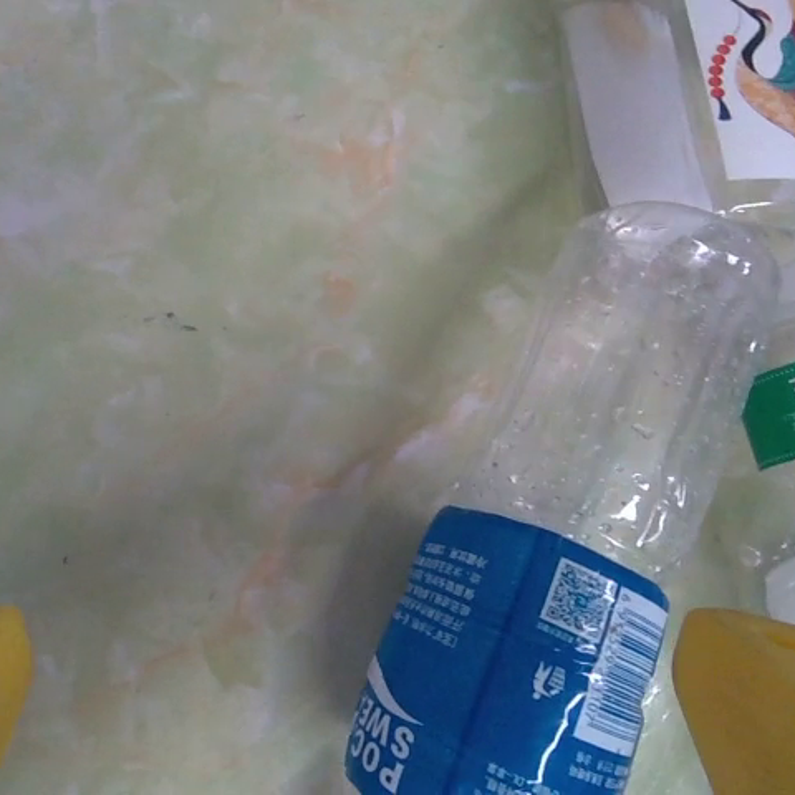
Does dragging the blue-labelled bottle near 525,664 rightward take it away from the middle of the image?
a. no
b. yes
b
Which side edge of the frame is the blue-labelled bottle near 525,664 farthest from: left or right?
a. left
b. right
a
